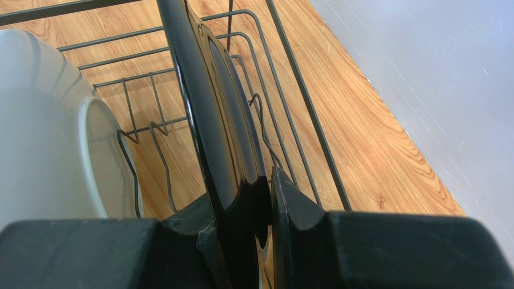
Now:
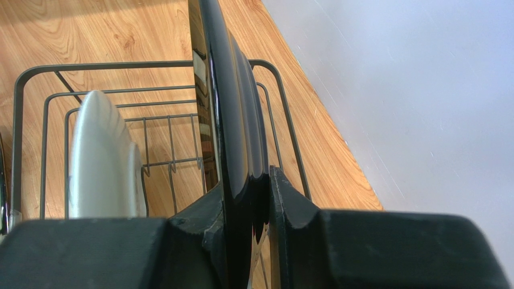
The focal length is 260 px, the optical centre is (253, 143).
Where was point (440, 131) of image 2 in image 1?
[500, 36]
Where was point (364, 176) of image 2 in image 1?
[394, 117]
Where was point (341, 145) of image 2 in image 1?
[364, 84]
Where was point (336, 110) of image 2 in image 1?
[354, 42]
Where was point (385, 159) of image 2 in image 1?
[419, 91]
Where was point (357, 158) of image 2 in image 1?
[383, 96]
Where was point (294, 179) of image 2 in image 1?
[310, 129]
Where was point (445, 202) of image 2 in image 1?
[505, 132]
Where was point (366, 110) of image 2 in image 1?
[391, 32]
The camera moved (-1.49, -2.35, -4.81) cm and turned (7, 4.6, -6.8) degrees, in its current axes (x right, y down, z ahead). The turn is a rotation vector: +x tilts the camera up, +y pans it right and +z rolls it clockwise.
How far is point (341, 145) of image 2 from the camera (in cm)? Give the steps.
Same point in image 1: (364, 84)
Lens distortion: small
Without the rotation = (364, 84) rotated by (-7, -4.6, 6.8) degrees = (343, 129)
Disparity in y = 129 - 145 = -16 px
Pixels from centre = 129 - 143 = -14 px
Depth = (focal length * move down - pixels from centre * move ahead) / disparity = (260 * (-2.35) - (-14) * (-4.81)) / (-16) = (-611 - 67.34) / (-16) = -678.34 / (-16) = 42.4 cm
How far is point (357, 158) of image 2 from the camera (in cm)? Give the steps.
Same point in image 1: (383, 96)
Lens distortion: small
Without the rotation = (383, 96) rotated by (-7, -4.6, 6.8) degrees = (359, 143)
Disparity in y = 143 - 158 = -15 px
Pixels from centre = 143 - 143 = 0 px
Depth = (focal length * move down - pixels from centre * move ahead) / disparity = (260 * (-2.35) - 0 * (-4.81)) / (-15) = (-611 - 0) / (-15) = -611 / (-15) = 40.7 cm
